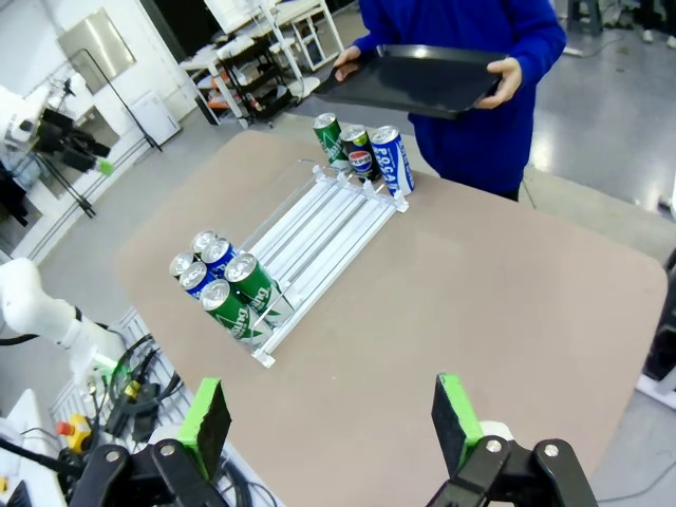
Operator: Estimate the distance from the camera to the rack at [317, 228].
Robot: About 0.730 m
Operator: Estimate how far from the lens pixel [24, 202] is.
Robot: About 3.131 m
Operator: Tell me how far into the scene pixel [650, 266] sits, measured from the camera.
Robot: About 0.445 m
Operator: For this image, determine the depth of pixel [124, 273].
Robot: About 0.919 m
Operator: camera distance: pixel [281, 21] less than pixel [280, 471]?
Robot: No
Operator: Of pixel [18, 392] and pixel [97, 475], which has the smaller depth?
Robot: Pixel [97, 475]
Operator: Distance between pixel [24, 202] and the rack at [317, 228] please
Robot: About 4.181 m
